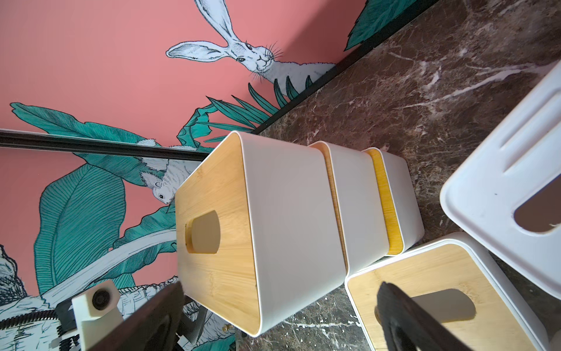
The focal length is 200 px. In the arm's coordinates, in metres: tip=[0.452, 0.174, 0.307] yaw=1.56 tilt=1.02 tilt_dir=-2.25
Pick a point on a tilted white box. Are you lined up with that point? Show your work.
Tilted white box: at (510, 182)
Where the gripper would land if lowered straight down: (442, 234)
Error right in the image ~ 0.067 m
Error up in the image ~ 0.058 m
Image right, in the arm's axes = (cos(yaw), sin(yaw)) = (cos(1.56), sin(1.56)) = (0.011, 1.000)
Image up, in the arm's axes = (-sin(yaw), cos(yaw)) = (-1.000, 0.011)
Move = error right * image right + error up * image up = 0.067 * (0.011, 1.000) + 0.058 * (-1.000, 0.011) = (-0.057, 0.068) m
Goal = tip + move = (0.452, 0.174) + (-0.057, 0.068) = (0.395, 0.242) m
Length of the move = sqrt((-0.057)**2 + 0.068**2) = 0.089 m
Lined up (within 0.02 m)? 0.089 >= 0.02, so no
